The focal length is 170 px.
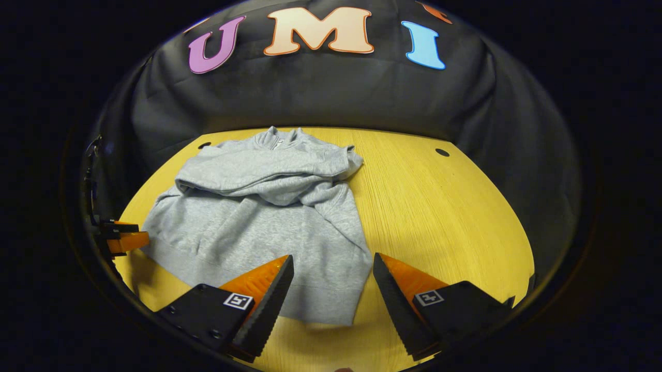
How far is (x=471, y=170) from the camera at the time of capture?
371 mm

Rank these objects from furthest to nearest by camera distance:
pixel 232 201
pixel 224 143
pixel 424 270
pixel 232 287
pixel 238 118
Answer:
1. pixel 238 118
2. pixel 224 143
3. pixel 232 201
4. pixel 424 270
5. pixel 232 287

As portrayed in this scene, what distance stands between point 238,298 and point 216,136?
621 mm

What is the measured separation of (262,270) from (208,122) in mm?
647

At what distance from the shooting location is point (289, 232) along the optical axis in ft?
0.656

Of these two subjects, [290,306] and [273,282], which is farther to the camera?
[290,306]

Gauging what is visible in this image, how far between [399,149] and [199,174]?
471 mm

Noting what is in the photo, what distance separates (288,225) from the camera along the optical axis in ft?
0.686

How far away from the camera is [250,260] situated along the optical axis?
0.163 meters

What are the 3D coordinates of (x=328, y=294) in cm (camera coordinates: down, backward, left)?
(11.8, -13.5, 0.3)

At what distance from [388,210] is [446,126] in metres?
0.533

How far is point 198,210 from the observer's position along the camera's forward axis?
0.208m

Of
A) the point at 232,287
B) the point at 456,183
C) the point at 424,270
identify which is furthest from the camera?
the point at 456,183

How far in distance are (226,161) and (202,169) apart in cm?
5.3

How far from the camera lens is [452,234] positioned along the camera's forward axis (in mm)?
206

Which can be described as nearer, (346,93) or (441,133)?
(346,93)

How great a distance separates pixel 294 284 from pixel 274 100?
0.541 metres

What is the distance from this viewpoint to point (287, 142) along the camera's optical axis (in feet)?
1.218

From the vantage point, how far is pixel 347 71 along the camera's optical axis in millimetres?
367

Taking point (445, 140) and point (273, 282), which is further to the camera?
point (445, 140)

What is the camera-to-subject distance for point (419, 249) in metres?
0.189

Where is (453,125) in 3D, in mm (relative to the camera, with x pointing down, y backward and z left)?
(-290, -477, -484)

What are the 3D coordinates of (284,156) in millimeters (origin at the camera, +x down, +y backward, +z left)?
(-72, -301, 89)
